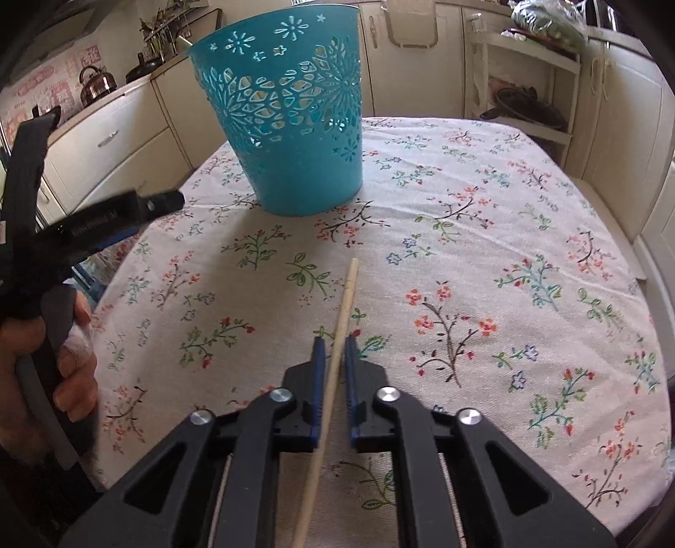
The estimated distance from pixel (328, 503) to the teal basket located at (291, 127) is 20 cm.
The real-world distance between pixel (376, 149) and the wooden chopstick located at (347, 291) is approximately 20 cm.
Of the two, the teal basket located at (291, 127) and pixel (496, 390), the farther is the teal basket located at (291, 127).
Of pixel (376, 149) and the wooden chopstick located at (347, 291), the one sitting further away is pixel (376, 149).
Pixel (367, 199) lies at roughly 21 cm from the camera.
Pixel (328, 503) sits 8 cm from the camera.
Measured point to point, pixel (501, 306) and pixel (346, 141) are 15 cm apart.
